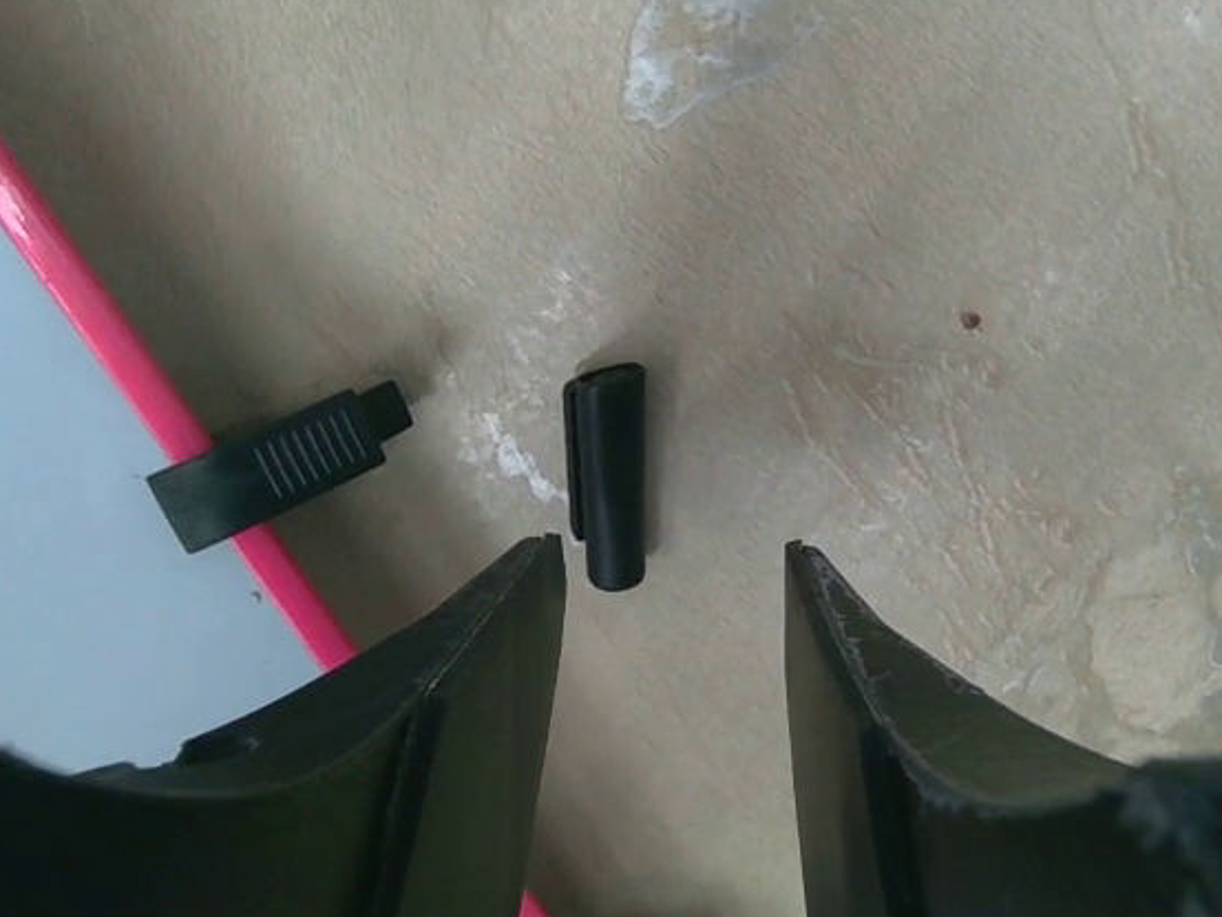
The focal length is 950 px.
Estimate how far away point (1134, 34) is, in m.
0.140
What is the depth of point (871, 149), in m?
0.149
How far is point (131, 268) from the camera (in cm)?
16.4
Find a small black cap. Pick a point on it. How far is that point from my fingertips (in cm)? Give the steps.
Where the fingertips would meet: at (668, 560), depth ≈ 14.8 cm
Small black cap: at (604, 396), depth ≈ 15.8 cm
Ahead = object depth - fingertip depth = 15.8 - 14.8 = 1.0 cm
Right of the fingertips ≈ -1.1 cm
Down from the fingertips ≈ -2.5 cm
Total distance = √(ahead² + right² + down²) = √(1.0² + (-1.1)² + (-2.5)²) = 2.9 cm
